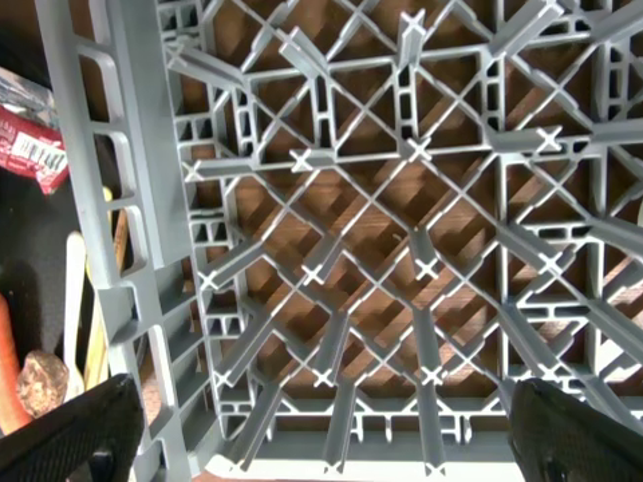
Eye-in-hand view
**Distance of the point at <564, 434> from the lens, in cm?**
Its depth is about 7.5 cm.

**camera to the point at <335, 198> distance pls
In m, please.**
0.289 m or so.

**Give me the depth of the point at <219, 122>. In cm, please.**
27.7 cm or so.

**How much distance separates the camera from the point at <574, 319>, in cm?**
I'd estimate 26.6 cm.

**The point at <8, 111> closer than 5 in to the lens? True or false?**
False.

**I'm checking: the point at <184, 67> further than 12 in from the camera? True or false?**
False.

